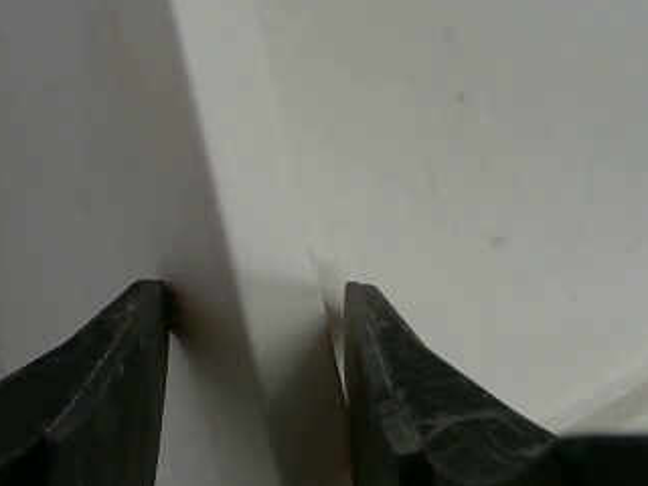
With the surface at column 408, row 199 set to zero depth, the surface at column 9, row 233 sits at 8 centimeters.
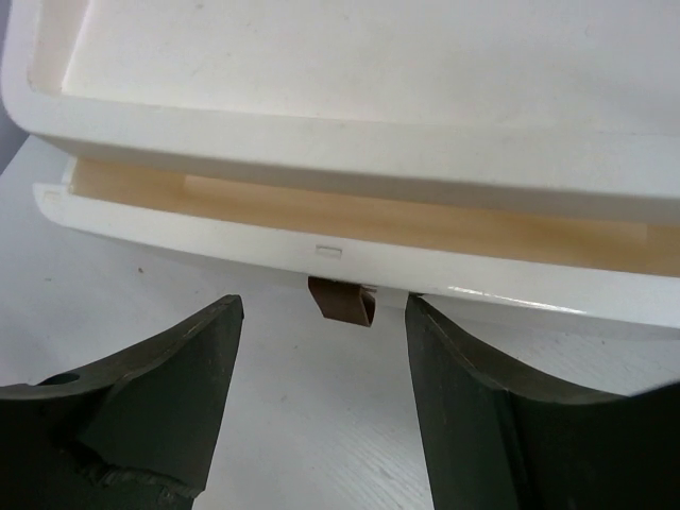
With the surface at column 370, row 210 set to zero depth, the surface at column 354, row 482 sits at 15 centimeters.
